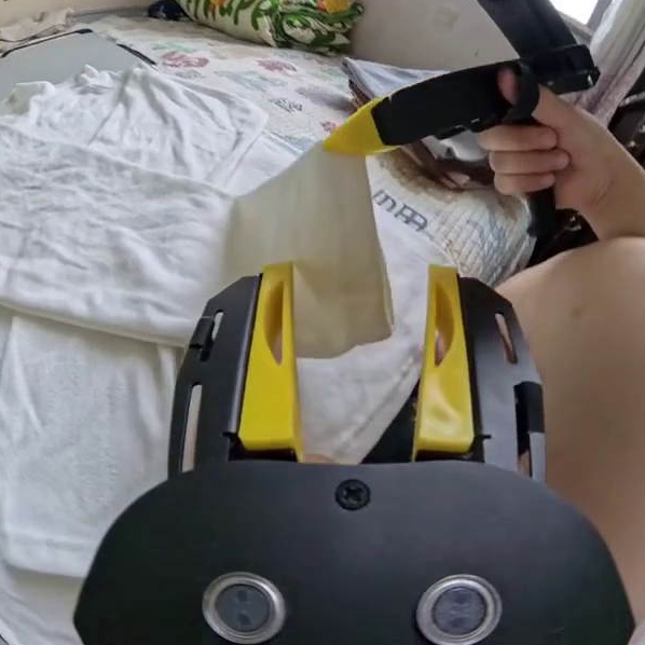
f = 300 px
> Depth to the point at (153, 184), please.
28.9cm
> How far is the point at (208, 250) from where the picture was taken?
26.0cm
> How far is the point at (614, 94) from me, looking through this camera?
53.9cm
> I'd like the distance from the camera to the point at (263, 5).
87.4cm
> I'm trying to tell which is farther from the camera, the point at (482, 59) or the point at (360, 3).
the point at (360, 3)
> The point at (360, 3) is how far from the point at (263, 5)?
71.1cm
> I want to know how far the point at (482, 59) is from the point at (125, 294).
170.5cm
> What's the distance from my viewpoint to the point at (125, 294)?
22.0cm
